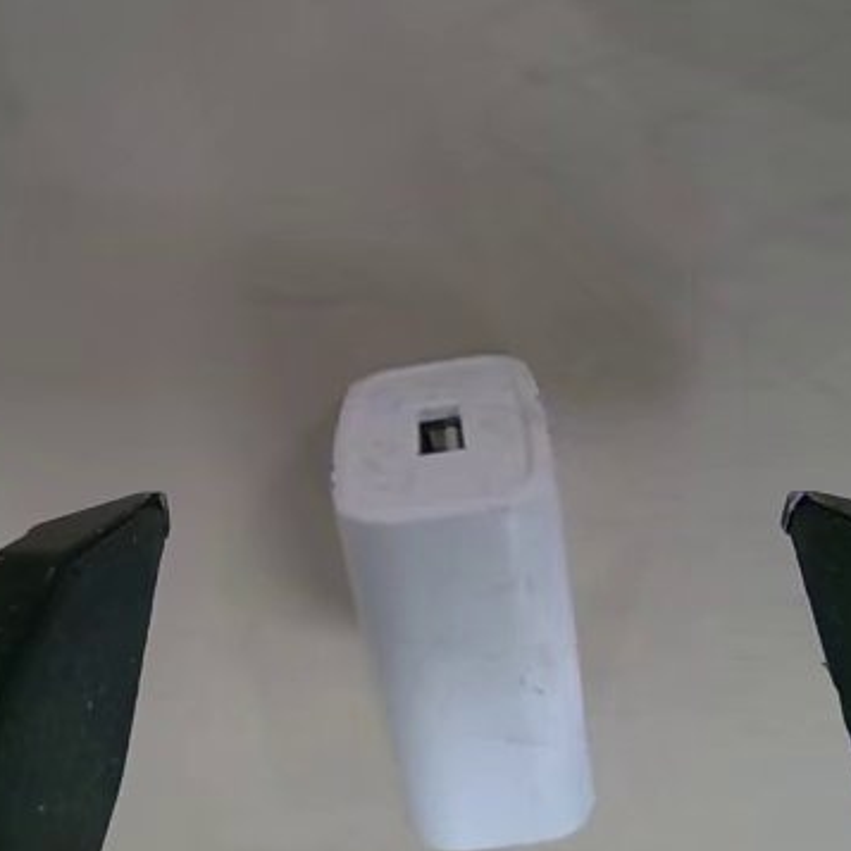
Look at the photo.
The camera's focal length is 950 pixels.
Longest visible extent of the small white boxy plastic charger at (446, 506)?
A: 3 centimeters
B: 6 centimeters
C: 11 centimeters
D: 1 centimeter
B
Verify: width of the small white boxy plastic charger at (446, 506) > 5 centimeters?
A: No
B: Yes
A
